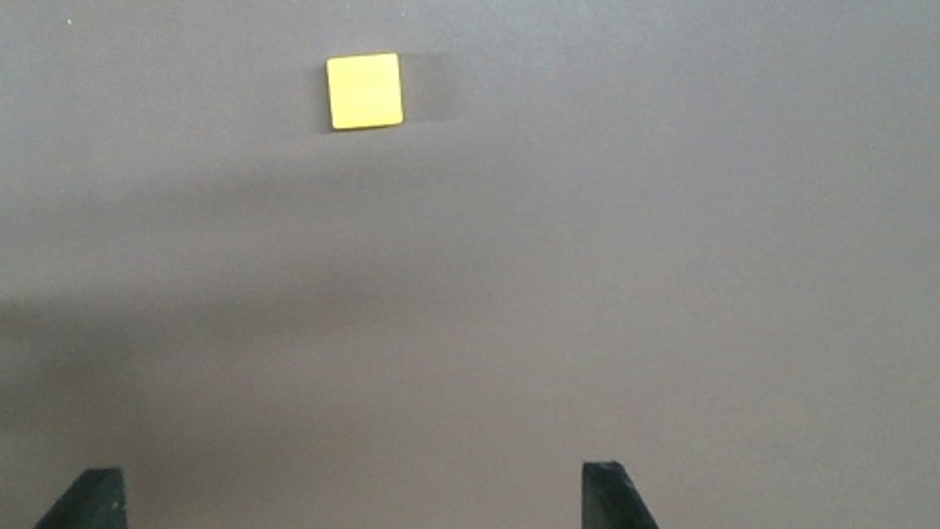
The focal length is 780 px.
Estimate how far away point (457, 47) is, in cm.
59.0
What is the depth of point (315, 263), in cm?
62.0
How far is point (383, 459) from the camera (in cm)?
64.8
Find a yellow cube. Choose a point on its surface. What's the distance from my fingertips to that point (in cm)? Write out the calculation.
Where the fingertips would meet: at (354, 477), depth ≈ 16.4 cm
Yellow cube: at (363, 81), depth ≈ 55.3 cm
Forward = object depth - fingertip depth = 55.3 - 16.4 = 38.9 cm
Right of the fingertips ≈ -1.9 cm
Down from the fingertips ≈ -14.1 cm
Distance = √(forward² + right² + down²) = √(38.9² + (-1.9)² + (-14.1)²) = 41.4 cm
